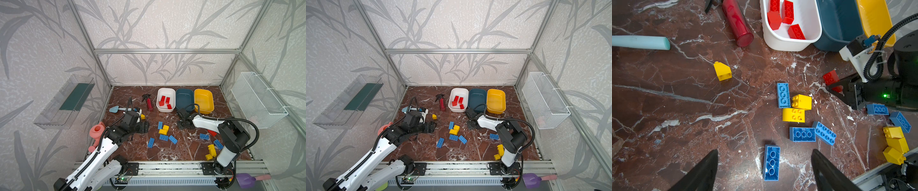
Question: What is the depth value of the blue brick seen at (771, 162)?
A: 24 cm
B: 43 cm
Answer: A

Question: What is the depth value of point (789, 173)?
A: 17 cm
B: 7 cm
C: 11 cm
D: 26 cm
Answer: D

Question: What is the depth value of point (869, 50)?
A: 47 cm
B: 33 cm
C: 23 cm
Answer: C

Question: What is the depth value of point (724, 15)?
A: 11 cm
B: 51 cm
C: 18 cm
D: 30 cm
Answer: D

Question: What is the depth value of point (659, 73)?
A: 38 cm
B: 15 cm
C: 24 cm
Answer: C

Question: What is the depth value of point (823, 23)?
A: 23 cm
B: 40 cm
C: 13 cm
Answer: B

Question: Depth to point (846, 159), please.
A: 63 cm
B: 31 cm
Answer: B

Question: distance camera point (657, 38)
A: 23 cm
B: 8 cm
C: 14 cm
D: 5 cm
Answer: A

